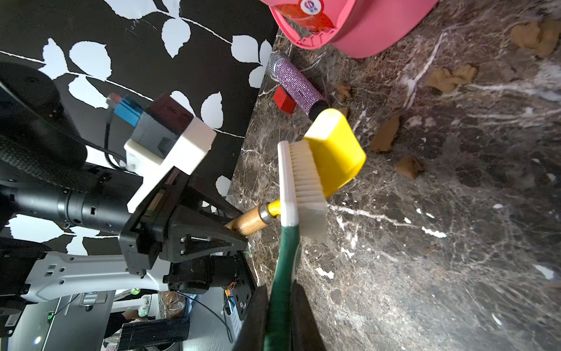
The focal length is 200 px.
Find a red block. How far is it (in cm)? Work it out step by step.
Position in the image: (284, 99)
Endpoints: (275, 92), (293, 112)
Span in pixels = √((293 − 275)² + (112 − 92)²) = 27 px
Actual span ≈ 5.8 cm
Distance from the camera = focal length × actual span ÷ span in pixels = 200 × 5.8 ÷ 27 = 43.0 cm
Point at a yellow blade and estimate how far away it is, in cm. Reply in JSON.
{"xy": [334, 151], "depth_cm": 15.7}
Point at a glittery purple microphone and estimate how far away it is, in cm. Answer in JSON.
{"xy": [294, 82], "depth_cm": 34.6}
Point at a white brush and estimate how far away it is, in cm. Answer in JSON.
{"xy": [300, 182], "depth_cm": 13.0}
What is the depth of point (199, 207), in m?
0.22
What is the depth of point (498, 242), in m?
0.14
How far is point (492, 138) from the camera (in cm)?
14.9
